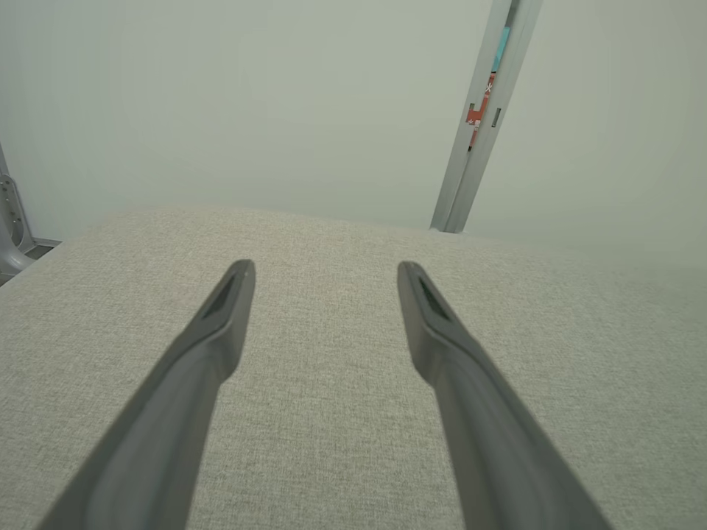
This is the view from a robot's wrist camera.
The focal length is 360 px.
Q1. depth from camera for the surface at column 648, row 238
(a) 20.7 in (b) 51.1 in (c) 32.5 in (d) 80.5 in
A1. c

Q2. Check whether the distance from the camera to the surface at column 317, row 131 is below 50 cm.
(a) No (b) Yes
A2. a

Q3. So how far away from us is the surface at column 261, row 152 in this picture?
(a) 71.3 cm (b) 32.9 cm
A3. a

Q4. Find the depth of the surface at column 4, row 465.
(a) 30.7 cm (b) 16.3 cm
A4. b

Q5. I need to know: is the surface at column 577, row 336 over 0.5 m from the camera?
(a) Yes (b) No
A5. b

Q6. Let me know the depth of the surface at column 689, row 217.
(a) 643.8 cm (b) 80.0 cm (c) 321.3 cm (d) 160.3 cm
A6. b

